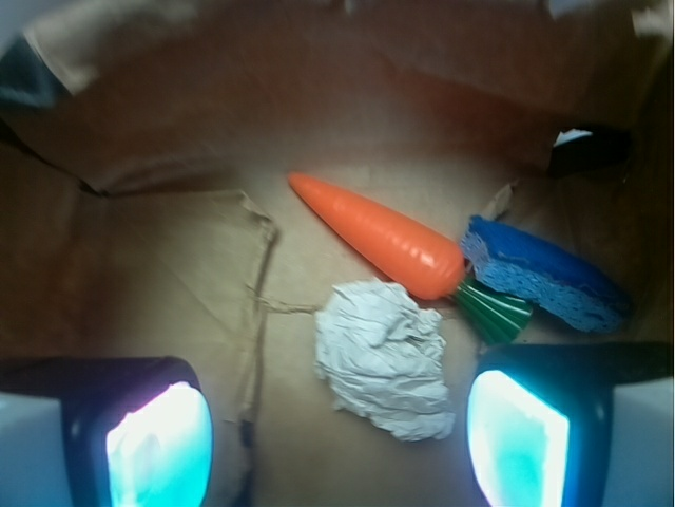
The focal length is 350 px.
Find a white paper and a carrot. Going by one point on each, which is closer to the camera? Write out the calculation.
White paper: pixel (383, 357), depth ≈ 11.8 cm
Carrot: pixel (381, 236), depth ≈ 15.2 cm
Compare the depths: 11.8 < 15.2
Closer: white paper
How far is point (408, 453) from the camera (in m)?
0.147
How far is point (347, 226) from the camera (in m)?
0.160
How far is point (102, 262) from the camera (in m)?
0.174
